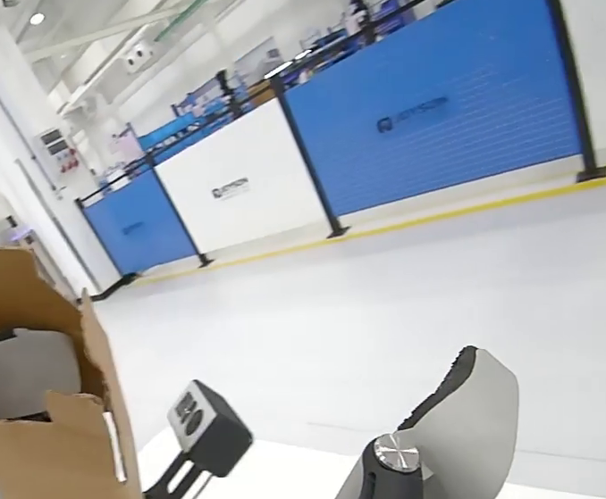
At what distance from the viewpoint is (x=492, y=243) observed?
2.441 metres

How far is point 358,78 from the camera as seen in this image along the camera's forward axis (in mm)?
2958

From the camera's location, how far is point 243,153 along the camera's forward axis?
11.401 feet

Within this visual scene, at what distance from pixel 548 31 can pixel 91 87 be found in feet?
17.634

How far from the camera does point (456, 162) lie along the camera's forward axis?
298.6cm

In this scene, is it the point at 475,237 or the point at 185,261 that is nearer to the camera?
the point at 475,237

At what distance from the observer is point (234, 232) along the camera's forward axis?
384.8 centimetres

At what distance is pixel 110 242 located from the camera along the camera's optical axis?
14.422ft

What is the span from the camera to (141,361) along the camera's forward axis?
107.58 inches

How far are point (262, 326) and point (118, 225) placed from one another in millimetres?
2481

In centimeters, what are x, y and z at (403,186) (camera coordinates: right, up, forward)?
(61.5, 38.8, 316.4)

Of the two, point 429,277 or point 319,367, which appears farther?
point 429,277

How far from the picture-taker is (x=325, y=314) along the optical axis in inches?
93.87

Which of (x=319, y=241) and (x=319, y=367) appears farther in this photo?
(x=319, y=241)

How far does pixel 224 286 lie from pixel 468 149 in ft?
6.119

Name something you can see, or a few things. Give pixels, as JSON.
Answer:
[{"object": "carton", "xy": [61, 454]}]

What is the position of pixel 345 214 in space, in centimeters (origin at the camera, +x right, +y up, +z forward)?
(26.9, 22.8, 340.5)

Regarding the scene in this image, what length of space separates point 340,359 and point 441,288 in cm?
60.4
